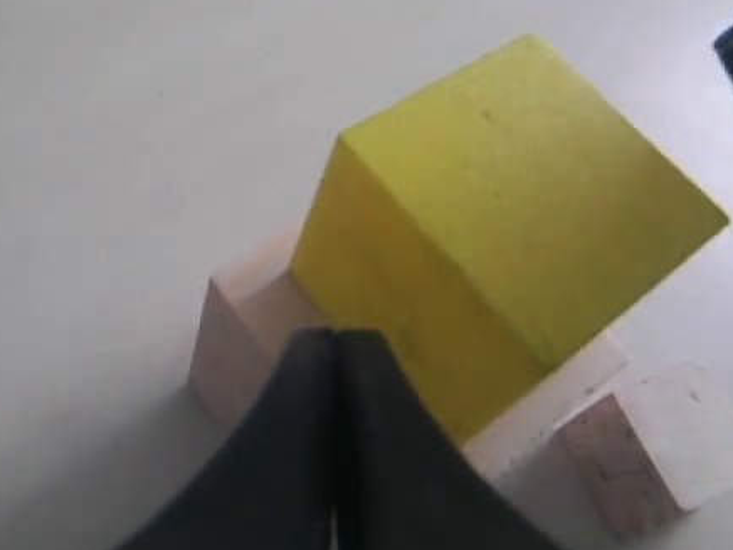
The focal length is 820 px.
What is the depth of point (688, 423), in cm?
25.8
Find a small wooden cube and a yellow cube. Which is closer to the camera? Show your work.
Small wooden cube: at (661, 444), depth ≈ 25.2 cm
Yellow cube: at (493, 217), depth ≈ 15.0 cm
Depths: 15.0 < 25.2
Closer to the camera: yellow cube
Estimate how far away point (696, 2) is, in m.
0.443
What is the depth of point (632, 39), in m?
0.414
